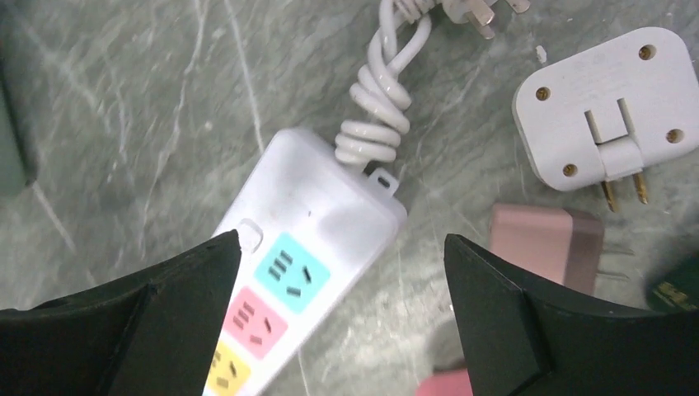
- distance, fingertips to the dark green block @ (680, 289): 15 cm
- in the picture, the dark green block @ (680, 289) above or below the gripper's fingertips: below
